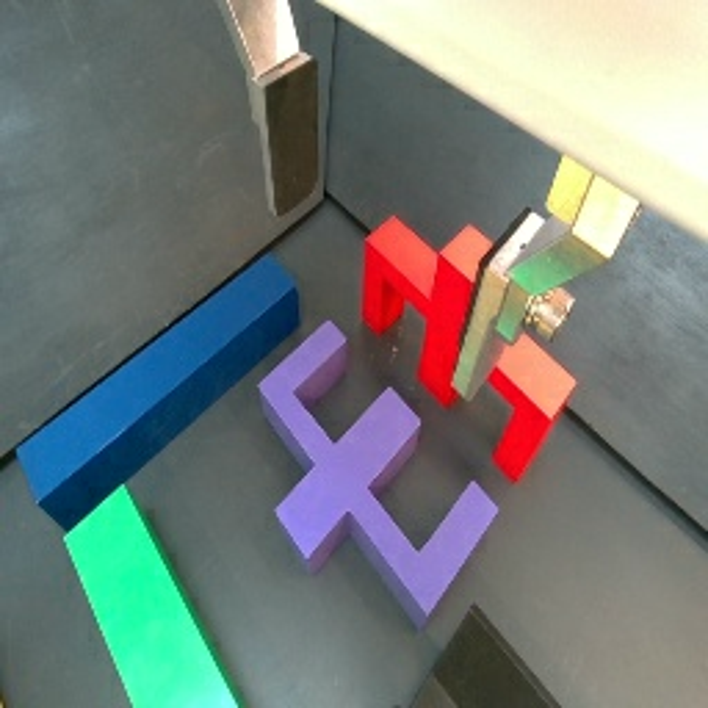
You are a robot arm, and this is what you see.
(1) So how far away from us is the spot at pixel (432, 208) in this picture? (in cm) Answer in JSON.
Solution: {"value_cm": 38}
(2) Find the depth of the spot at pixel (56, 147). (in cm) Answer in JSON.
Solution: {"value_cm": 31}
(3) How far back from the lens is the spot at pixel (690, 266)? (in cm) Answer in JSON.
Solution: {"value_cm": 26}
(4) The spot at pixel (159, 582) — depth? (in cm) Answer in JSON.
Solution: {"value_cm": 23}
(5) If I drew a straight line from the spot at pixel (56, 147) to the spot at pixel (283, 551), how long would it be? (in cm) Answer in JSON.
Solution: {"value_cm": 27}
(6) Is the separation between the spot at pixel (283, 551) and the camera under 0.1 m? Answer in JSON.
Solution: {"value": false}
